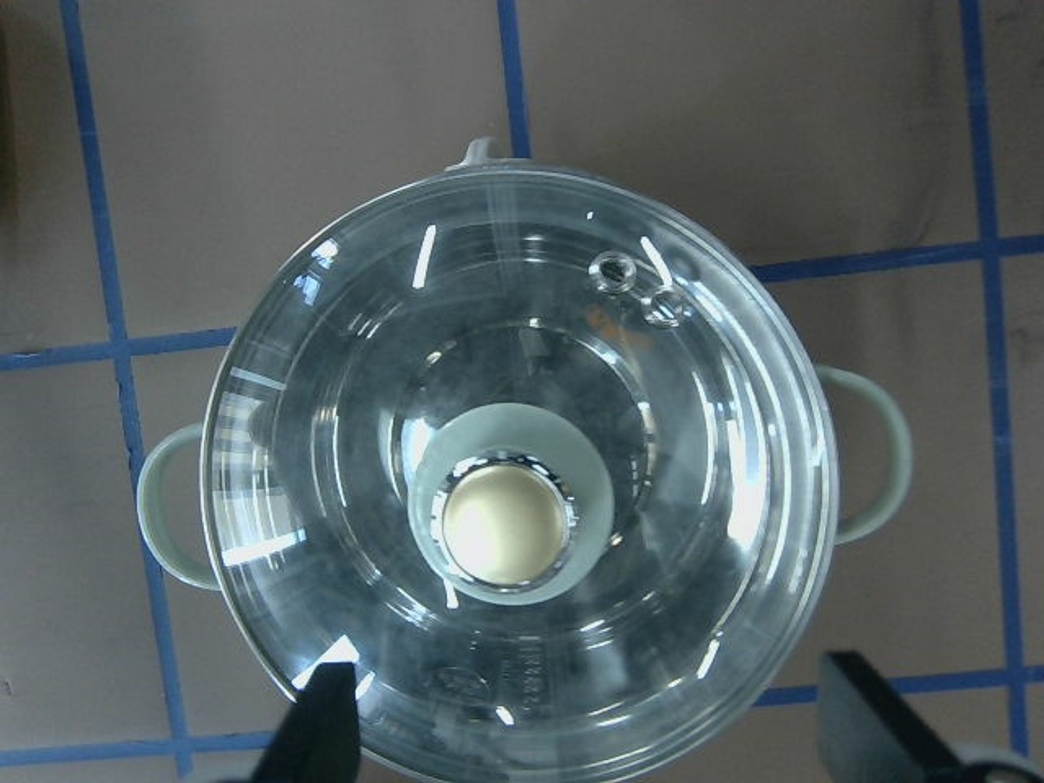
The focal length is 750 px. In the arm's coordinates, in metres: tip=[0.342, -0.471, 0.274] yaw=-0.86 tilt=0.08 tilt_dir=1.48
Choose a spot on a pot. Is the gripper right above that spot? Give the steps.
Pot: at (516, 433)
Going straight down, the gripper lands at: (579, 560)
Error right in the picture ≈ -0.021 m
Error up in the picture ≈ 0.042 m
Picture right, in the arm's axes = (cos(yaw), sin(yaw)) = (cos(-0.86), sin(-0.86)) = (0.652, -0.758)
Picture up, in the arm's axes = (-sin(yaw), cos(yaw)) = (0.758, 0.652)
Move = error right * picture right + error up * picture up = -0.021 * (0.652, -0.758) + 0.042 * (0.758, 0.652) = (0.018, 0.043) m
Target = tip + move = (0.342, -0.471) + (0.018, 0.043) = (0.360, -0.428) m
Distance to move = sqrt(0.018^2 + 0.043^2) = 0.047 m
Lined up (within 0.02 m)? 0.047 >= 0.02, so no
